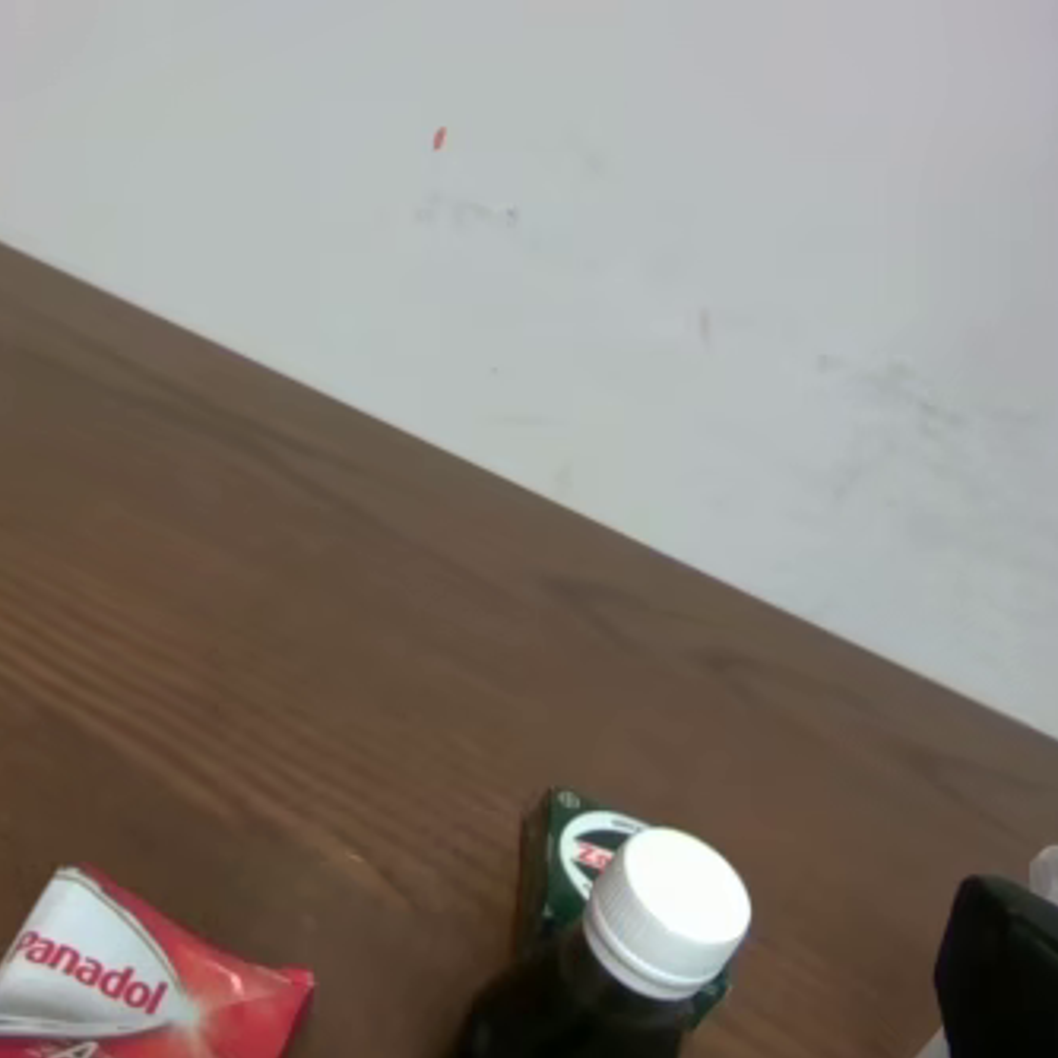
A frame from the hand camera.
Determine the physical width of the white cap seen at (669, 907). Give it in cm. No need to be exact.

3 cm

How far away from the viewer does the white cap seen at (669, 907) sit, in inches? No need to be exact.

8 in

